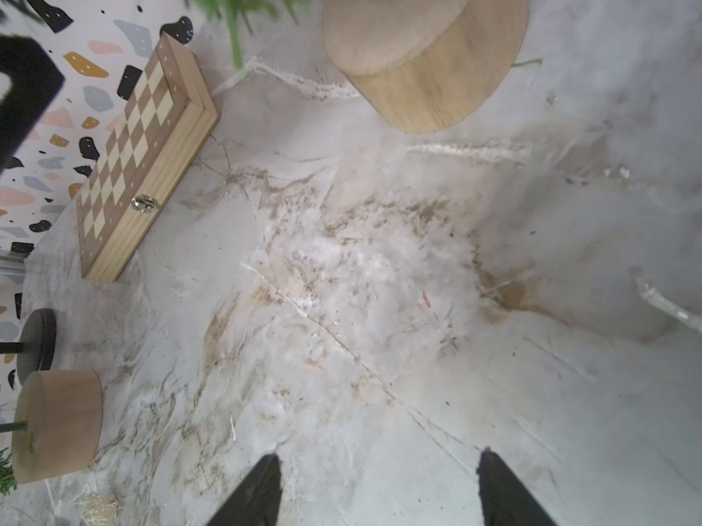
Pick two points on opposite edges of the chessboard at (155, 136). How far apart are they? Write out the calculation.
Real size: about 25.2 cm
Opposite edges: (81, 269), (197, 64)
Apparent size = sqrt((197 - 81)^2 + (269 - 64)^2) = 236 px
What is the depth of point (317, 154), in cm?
23.5
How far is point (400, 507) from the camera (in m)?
0.166
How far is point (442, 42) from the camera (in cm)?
13.7
